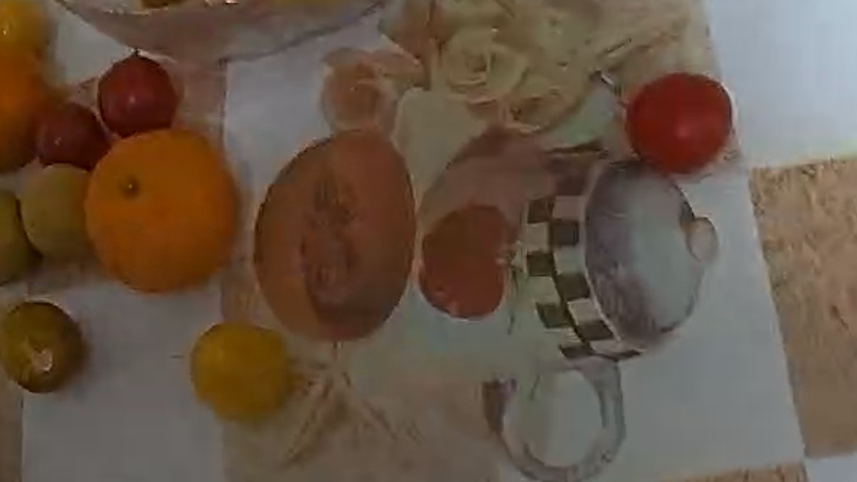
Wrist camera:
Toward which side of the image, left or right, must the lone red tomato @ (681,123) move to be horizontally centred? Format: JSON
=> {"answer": "left"}
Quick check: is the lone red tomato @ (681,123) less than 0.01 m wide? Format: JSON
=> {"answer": false}
